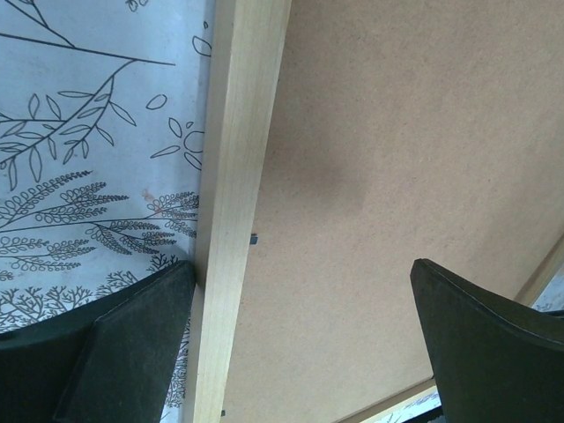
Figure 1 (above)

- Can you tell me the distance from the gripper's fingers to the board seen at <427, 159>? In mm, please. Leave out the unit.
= 80
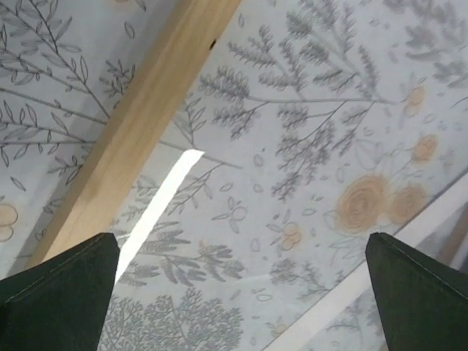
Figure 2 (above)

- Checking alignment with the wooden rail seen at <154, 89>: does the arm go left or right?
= left
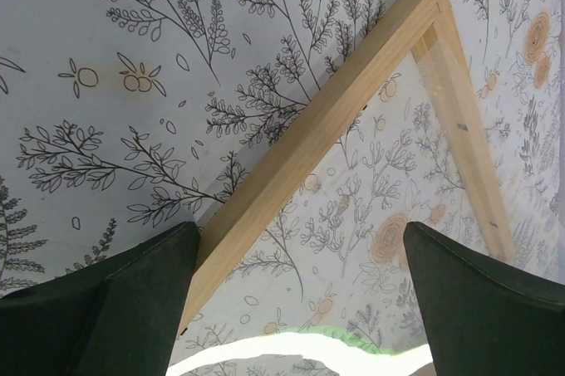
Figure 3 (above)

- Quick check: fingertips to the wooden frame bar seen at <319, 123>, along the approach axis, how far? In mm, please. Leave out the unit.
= 41
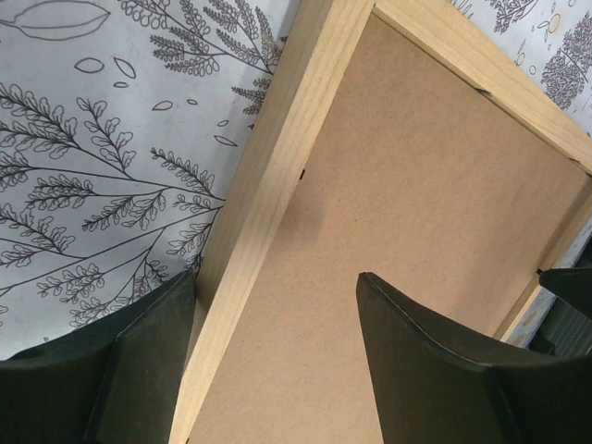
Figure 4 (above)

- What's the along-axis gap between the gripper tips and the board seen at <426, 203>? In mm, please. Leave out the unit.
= 58
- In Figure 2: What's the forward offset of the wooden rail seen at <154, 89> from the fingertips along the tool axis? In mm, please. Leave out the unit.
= 51
